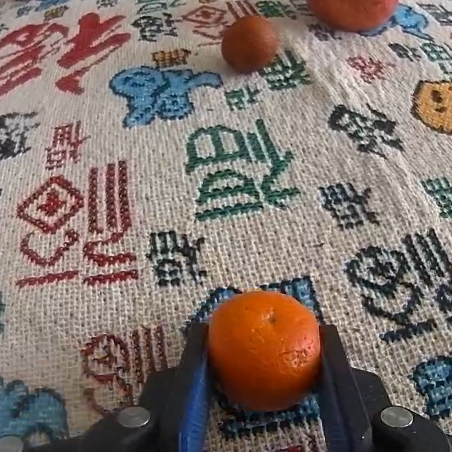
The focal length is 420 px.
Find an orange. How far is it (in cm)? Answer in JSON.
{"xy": [264, 349], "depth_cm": 10.2}
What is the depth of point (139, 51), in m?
0.24
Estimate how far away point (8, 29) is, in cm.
27.6
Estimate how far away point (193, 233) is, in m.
0.15
